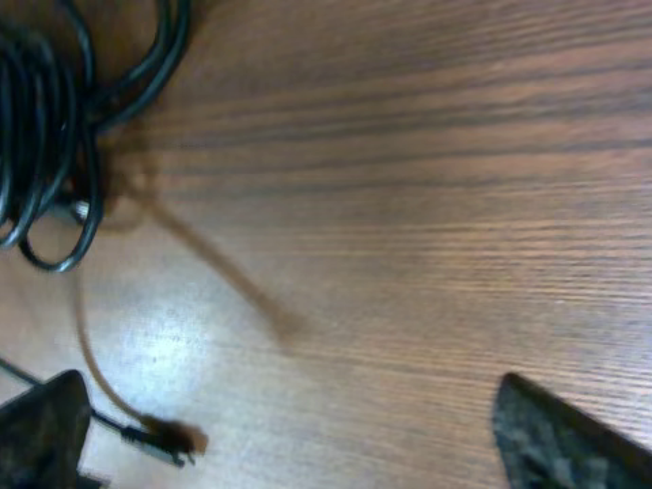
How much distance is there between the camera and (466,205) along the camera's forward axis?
0.147 m

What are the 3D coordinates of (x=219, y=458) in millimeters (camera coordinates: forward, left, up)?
(220, 54, -109)

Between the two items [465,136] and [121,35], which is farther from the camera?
[121,35]

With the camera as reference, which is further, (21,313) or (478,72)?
(21,313)

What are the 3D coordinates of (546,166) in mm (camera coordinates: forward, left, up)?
(136, -65, 23)

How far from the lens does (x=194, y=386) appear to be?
0.708 feet

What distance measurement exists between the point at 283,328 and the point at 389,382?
0.048m

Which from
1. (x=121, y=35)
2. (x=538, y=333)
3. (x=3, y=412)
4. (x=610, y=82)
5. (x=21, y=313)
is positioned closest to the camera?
(x=3, y=412)

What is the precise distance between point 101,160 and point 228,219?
0.078 meters

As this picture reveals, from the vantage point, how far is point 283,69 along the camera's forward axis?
16.1cm

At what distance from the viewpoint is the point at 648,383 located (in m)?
0.139

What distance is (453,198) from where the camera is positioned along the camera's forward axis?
148 millimetres

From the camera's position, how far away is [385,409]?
17.6 centimetres

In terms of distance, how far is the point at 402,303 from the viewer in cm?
16.3

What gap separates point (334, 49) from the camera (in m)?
0.152

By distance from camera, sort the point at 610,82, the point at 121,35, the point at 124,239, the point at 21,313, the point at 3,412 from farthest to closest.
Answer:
the point at 21,313 → the point at 124,239 → the point at 121,35 → the point at 610,82 → the point at 3,412

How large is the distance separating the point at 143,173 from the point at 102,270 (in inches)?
2.50

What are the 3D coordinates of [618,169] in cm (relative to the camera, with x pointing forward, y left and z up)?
(13.0, -8.2, 2.1)

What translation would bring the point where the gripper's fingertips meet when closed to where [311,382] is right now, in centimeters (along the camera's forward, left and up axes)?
(9.3, -0.2, -2.4)

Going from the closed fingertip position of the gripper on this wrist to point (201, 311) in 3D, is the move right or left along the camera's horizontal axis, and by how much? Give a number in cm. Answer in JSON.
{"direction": "left", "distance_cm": 5.0}

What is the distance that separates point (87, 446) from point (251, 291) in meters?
0.179

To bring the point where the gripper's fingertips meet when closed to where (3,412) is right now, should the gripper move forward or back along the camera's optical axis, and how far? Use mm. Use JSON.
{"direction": "back", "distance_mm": 27}

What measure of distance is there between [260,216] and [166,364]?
0.101m

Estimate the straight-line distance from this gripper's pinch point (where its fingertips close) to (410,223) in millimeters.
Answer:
83

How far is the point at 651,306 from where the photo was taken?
0.134 metres

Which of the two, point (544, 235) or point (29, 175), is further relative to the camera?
point (29, 175)

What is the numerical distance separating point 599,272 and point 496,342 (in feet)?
0.125
